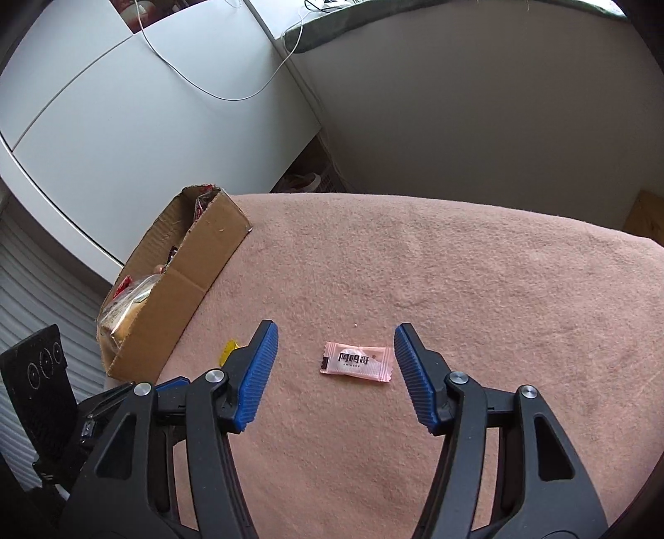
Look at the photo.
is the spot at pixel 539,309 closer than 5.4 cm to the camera no
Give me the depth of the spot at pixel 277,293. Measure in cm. 22.1 cm
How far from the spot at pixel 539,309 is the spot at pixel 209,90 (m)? 0.622 m
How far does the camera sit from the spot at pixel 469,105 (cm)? 42.7 cm
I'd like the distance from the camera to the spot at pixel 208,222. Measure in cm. 24.7 cm
